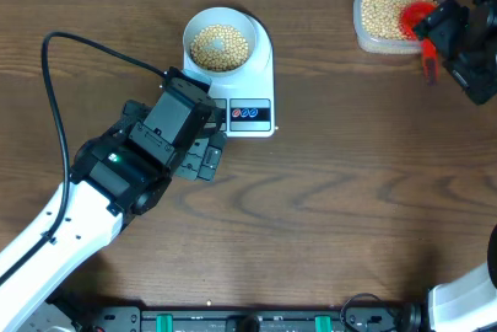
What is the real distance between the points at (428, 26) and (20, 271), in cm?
62.0
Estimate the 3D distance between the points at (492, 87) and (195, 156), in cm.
41.5
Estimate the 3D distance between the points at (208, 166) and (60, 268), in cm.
28.2
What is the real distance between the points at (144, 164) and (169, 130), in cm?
4.6
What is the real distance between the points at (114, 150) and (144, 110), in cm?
16.8
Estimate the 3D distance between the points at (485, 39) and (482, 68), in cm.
14.7
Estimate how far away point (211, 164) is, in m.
0.715
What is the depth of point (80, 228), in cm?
48.6
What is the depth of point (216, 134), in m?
0.712
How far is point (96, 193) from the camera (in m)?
0.505
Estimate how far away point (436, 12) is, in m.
0.773
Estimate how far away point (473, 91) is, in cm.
74.5
